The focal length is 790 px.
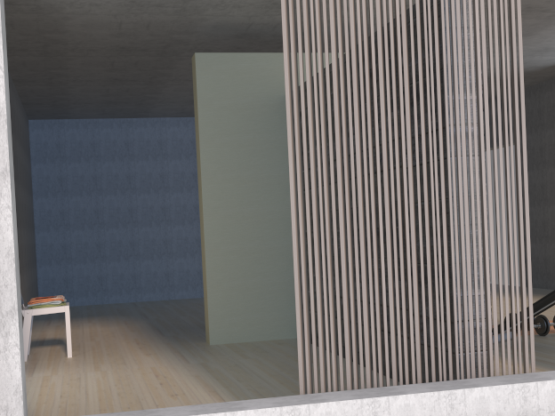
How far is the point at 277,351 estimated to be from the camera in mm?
6197

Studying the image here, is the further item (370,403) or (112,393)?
(112,393)

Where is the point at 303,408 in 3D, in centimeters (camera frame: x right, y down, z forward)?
(10, 79, 306)

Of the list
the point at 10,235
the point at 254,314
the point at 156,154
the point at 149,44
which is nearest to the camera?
the point at 10,235

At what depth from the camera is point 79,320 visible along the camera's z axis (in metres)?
9.39

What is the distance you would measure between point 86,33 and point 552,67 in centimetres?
569

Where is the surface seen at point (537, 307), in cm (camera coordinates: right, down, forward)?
(188, 72, 572)

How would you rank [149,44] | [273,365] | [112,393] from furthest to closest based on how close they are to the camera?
1. [149,44]
2. [273,365]
3. [112,393]

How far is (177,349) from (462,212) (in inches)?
144

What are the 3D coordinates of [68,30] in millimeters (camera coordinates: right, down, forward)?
(-1803, -1523, 6831)

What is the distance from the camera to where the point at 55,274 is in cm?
1150

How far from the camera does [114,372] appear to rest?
5528mm

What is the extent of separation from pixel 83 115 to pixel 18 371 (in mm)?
8953

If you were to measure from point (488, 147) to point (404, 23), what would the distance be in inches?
25.8

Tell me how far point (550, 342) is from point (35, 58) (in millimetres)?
5392

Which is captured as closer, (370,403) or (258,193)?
(370,403)

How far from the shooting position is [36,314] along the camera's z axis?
20.7 ft

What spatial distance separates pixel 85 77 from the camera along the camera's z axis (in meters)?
8.80

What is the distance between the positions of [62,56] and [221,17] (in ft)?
6.36

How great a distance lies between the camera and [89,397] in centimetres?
467

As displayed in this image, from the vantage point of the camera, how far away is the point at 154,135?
11948 mm

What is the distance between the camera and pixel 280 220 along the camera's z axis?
6.94 meters

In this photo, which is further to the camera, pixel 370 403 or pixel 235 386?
pixel 235 386
